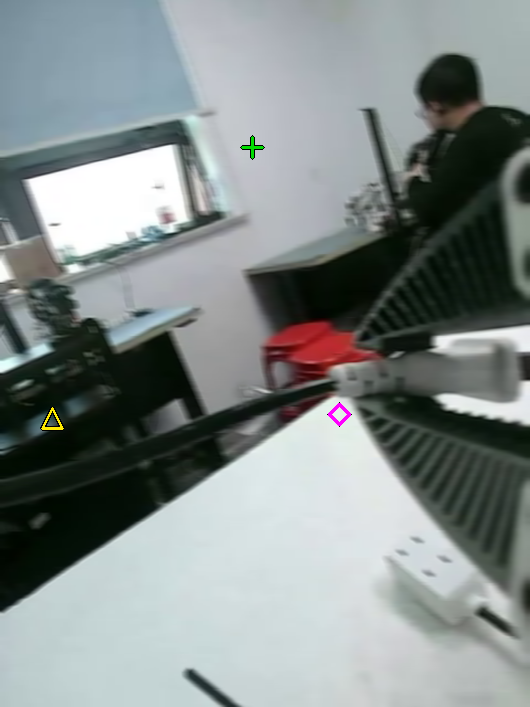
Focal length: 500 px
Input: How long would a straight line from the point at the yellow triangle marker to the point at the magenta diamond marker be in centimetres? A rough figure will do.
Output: about 95 cm
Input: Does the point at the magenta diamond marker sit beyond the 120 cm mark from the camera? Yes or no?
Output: no
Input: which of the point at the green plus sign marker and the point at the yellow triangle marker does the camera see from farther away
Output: the point at the green plus sign marker
